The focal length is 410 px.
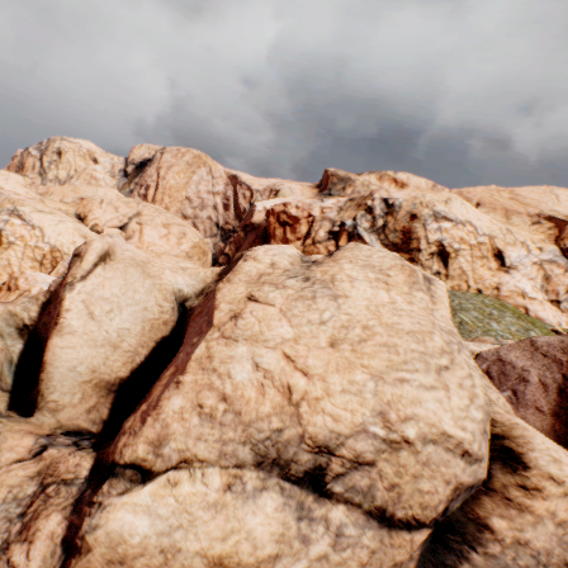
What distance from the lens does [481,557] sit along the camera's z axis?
2.99 meters

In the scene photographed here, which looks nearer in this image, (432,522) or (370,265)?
(432,522)

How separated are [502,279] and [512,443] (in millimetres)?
62287

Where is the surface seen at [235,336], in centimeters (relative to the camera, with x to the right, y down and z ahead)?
(-44, 46, 354)

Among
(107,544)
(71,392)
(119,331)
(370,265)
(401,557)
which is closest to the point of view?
(107,544)

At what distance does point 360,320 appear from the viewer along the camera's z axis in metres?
3.55

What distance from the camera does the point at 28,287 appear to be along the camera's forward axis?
93.0 ft

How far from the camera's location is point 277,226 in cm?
6713

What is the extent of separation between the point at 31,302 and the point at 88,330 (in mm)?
2717

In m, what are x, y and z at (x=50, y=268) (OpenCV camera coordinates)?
(-25.40, -1.70, 41.60)

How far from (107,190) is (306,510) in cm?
7475

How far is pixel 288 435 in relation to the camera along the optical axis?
9.83ft

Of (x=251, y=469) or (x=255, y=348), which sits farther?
(x=255, y=348)

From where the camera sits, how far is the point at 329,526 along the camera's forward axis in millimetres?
2898

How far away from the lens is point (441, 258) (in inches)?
2256

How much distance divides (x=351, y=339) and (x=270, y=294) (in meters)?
0.87

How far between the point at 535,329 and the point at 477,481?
5667cm

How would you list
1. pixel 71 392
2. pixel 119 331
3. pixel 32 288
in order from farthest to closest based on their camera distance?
pixel 32 288, pixel 119 331, pixel 71 392

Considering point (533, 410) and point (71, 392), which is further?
point (533, 410)

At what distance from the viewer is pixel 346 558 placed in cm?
287

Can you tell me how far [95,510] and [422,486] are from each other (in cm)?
229

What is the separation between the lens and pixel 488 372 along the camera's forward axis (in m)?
6.10

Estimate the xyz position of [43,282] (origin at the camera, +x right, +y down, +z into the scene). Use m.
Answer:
(-18.13, -0.13, 28.89)
